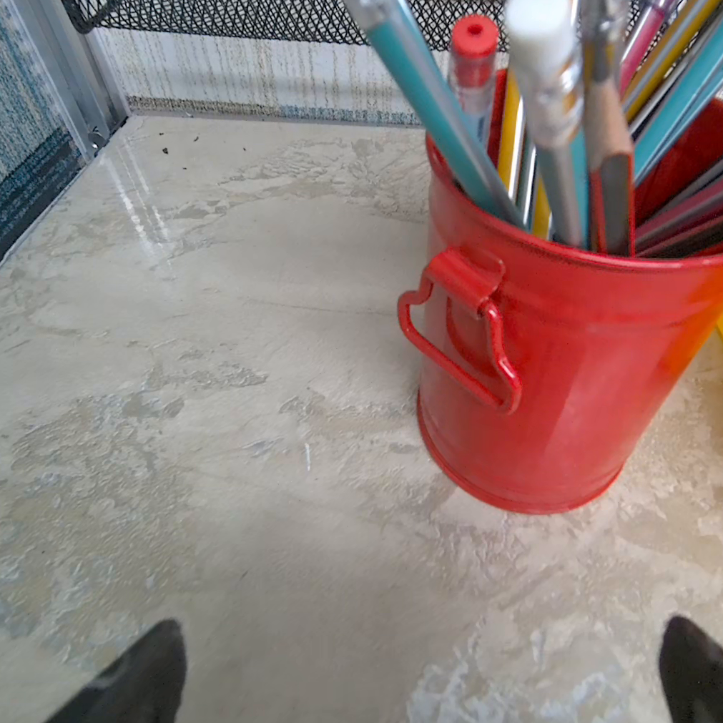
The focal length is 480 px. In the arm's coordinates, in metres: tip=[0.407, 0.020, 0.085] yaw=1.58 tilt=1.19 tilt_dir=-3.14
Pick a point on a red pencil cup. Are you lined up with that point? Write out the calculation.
Red pencil cup: at (541, 365)
Going straight down, the gripper lands at: (410, 704)
Gap right in the picture ≈ 0.032 m
Gap up in the picture ≈ 0.057 m
Picture right, in the arm's axes = (cos(yaw), sin(yaw)) = (cos(1.58), sin(1.58)) = (-0.009, 1.000)
Picture up, in the arm's axes = (-sin(yaw), cos(yaw)) = (-1.000, -0.009)
Move = gap right × picture right + gap up × picture up = 0.032 × (-0.009, 1.000) + 0.057 × (-1.000, -0.009) = (-0.057, 0.031) m
Goal = tip + move = (0.407, 0.020) + (-0.057, 0.031) = (0.350, 0.051) m
Length of the move = √((-0.057)² + 0.031²) = 0.065 m
Lined up (within 0.02 m)? 0.065 ≥ 0.02, so no
